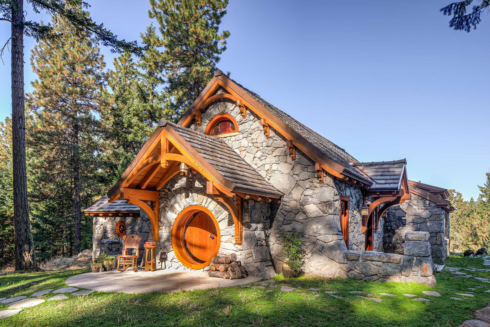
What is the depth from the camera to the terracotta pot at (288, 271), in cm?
806.2
